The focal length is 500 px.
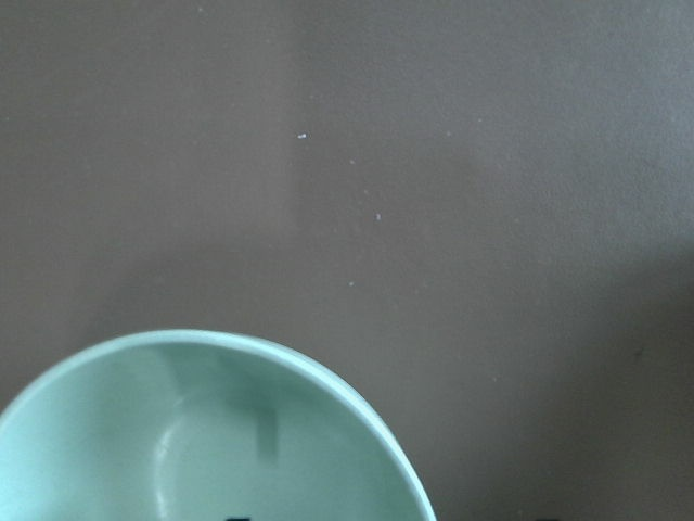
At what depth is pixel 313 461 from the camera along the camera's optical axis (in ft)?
0.577

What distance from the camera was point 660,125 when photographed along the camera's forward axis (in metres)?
0.167

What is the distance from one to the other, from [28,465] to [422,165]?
0.506 ft

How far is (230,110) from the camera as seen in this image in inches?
7.15

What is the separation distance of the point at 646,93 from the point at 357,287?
0.384 ft

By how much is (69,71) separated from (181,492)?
0.526ft

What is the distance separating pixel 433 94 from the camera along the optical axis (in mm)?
174

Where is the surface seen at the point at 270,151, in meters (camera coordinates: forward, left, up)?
(0.181, 0.028, 0.039)

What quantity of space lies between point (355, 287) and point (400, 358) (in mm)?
30

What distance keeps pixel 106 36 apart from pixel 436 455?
0.195 m

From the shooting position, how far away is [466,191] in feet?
0.571

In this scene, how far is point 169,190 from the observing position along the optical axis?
18.5cm

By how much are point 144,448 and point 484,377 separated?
0.395 feet

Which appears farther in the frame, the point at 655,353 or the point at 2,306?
the point at 2,306

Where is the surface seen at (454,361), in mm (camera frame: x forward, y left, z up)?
(177, -38, -36)

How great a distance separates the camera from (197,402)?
17.5cm

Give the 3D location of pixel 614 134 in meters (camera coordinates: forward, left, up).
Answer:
(0.168, -0.089, 0.042)

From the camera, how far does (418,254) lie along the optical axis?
177 millimetres

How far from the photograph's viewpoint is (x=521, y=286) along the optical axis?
173 millimetres
